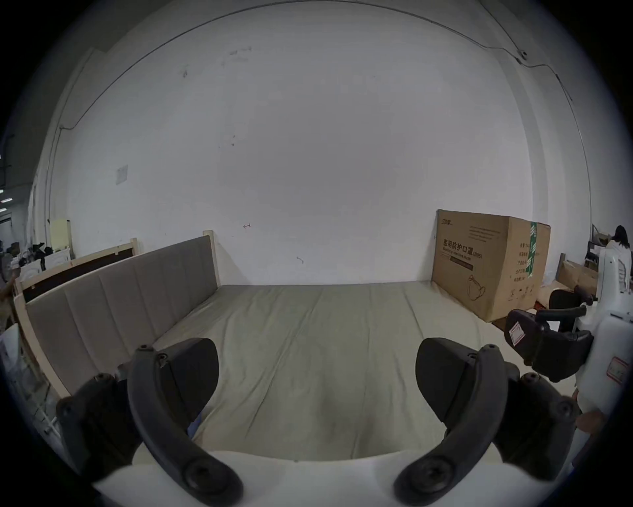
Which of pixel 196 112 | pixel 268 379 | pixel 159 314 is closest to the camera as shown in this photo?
pixel 268 379

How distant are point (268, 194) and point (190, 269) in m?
0.624

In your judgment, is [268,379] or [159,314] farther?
[159,314]

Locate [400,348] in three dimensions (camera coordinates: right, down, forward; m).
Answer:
(0.294, 0.328, 0.564)

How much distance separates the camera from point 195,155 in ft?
3.281

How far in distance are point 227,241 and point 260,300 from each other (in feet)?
1.531

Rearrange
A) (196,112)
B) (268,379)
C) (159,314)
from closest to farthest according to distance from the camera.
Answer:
(268,379) < (159,314) < (196,112)

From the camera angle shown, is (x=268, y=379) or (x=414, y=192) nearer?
(x=268, y=379)

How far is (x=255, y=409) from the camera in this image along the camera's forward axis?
35.0 centimetres

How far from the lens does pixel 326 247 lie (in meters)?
1.139

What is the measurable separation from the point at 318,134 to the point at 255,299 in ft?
3.361

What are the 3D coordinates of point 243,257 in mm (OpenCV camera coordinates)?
(-479, 23, 1162)

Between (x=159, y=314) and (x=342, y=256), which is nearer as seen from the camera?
(x=159, y=314)

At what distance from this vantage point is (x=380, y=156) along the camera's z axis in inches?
39.27

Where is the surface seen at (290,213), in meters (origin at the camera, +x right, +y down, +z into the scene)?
(-0.158, -0.244, 1.095)

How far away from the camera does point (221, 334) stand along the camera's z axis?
2.154ft

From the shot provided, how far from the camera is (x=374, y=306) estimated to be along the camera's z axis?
86.8cm

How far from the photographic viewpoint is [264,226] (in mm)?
1116

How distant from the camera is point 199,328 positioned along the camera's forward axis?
674mm

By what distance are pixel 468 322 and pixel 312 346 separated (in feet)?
2.310

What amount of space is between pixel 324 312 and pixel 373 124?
1.114 meters

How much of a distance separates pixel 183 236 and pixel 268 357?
3.591ft

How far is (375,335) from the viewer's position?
650 mm
